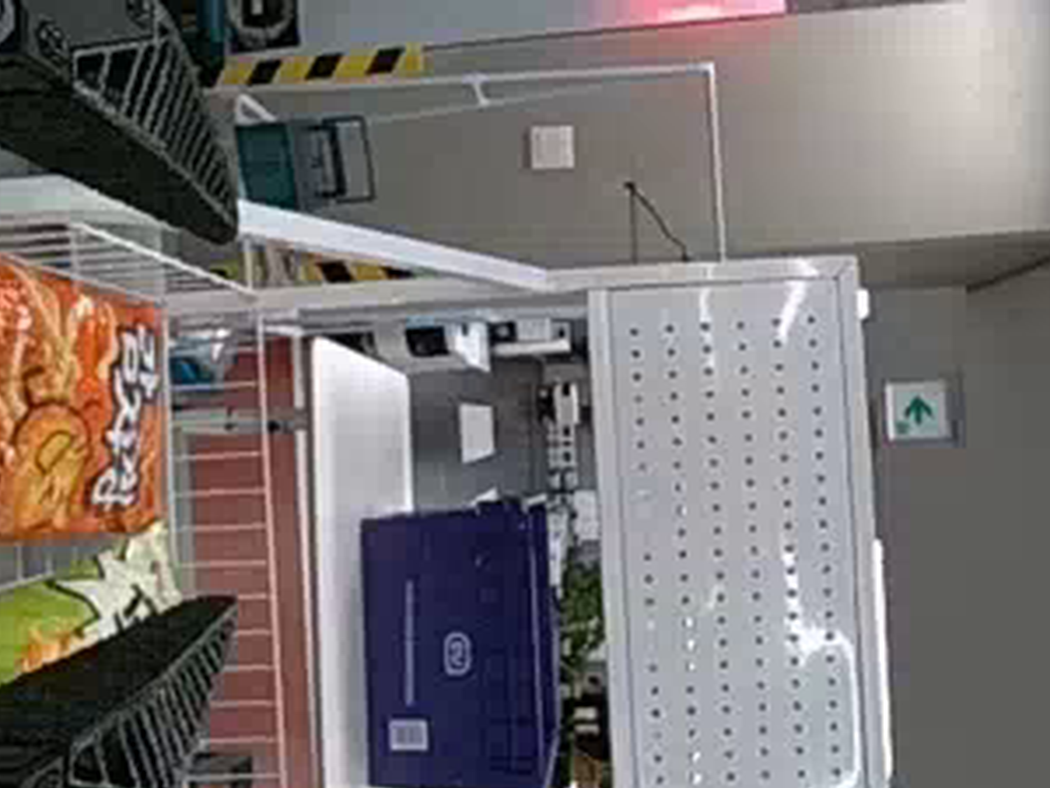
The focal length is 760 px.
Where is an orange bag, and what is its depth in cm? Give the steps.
Position in the image: (33, 408)
Edges: (31, 271), (31, 541)
Span in the image = 541 - 271 = 270 px
Physical span ≈ 12.2 cm
Depth = focal length · physical span / span in the image = 760 · 12.2 / 270 = 34.3 cm
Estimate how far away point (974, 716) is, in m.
2.908
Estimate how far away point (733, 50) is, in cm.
216.5
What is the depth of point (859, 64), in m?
2.125
